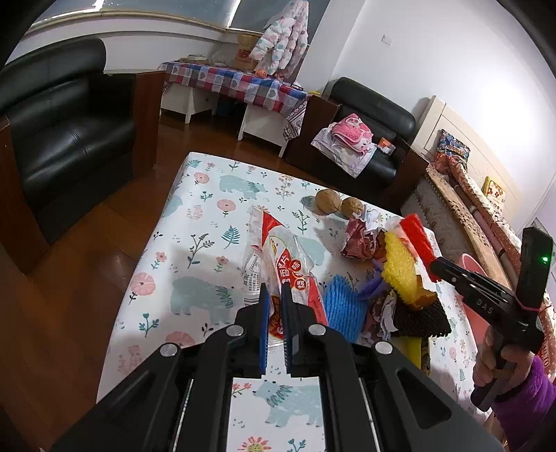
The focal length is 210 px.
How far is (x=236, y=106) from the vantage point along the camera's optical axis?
172.6cm

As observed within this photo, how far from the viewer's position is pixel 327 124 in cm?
121.9

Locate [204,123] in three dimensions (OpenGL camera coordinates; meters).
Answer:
(-0.629, 0.988, -1.631)

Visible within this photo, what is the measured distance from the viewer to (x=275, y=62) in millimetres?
1222

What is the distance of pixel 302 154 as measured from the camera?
139.5cm

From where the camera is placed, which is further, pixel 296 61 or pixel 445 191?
pixel 296 61

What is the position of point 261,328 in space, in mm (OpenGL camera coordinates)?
(-6, -36, -78)

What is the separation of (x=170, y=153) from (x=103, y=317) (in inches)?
41.10

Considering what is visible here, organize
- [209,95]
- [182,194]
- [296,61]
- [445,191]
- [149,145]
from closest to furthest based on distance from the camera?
[182,194] → [149,145] → [445,191] → [296,61] → [209,95]

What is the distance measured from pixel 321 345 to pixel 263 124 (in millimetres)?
1591

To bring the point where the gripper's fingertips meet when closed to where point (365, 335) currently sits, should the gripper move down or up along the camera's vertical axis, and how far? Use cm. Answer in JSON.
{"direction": "down", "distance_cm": 6.6}

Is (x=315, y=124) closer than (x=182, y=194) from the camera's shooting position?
No

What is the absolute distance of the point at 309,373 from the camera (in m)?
0.064

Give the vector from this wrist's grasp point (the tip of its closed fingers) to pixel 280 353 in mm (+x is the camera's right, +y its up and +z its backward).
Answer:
(4, -61, -26)

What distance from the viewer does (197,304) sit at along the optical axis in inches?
6.41

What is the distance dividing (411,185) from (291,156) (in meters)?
0.879

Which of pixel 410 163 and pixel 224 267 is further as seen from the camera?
pixel 410 163

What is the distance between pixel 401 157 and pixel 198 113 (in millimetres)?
1788

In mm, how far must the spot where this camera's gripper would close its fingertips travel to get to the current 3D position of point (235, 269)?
78

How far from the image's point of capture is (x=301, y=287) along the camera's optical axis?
0.443 feet

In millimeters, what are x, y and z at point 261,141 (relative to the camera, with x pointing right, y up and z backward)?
(-116, 754, -1603)

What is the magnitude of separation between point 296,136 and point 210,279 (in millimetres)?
1357

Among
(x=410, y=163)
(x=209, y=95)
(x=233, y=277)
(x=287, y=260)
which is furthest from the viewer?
(x=209, y=95)

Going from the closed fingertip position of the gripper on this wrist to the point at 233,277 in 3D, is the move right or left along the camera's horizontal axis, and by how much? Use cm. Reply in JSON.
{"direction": "left", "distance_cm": 3.9}

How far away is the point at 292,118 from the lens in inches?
49.21

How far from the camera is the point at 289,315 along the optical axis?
0.086 metres

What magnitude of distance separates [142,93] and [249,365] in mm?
987
